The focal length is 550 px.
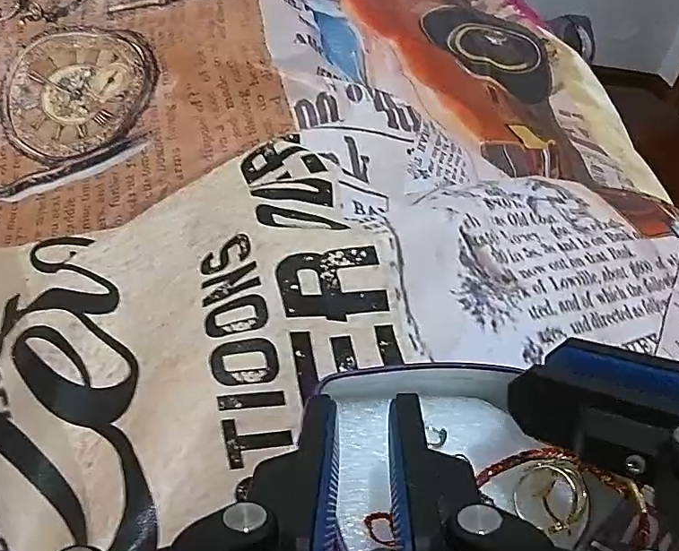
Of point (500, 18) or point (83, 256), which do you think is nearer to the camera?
point (83, 256)

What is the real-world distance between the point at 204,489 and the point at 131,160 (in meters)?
0.26

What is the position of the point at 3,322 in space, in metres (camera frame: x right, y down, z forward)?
(-0.170, 0.023, 0.240)

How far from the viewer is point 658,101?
5.989 ft

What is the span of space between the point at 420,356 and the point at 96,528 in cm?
12.7

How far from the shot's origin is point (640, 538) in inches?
4.72

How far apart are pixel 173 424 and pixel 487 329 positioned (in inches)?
4.77

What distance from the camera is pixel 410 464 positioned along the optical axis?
94mm

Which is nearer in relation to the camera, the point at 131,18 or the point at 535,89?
the point at 131,18

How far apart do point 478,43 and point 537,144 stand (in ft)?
0.47

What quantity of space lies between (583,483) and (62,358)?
0.19 m

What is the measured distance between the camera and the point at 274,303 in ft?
0.62

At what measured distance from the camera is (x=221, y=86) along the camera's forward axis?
1.212 ft

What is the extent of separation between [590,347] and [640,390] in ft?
0.06

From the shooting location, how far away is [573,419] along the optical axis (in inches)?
4.51

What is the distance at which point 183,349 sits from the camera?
0.18 metres

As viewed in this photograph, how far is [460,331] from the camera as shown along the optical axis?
0.21 metres

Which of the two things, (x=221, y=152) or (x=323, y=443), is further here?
(x=221, y=152)

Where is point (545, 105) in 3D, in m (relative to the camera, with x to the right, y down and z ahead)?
(0.216, -0.181, 0.534)

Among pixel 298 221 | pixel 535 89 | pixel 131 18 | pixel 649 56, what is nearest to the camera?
pixel 298 221

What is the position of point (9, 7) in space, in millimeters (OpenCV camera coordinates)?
(-275, -219, 355)

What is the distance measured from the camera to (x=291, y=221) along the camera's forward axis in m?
0.23

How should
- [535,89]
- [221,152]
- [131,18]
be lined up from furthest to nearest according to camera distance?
[535,89], [131,18], [221,152]
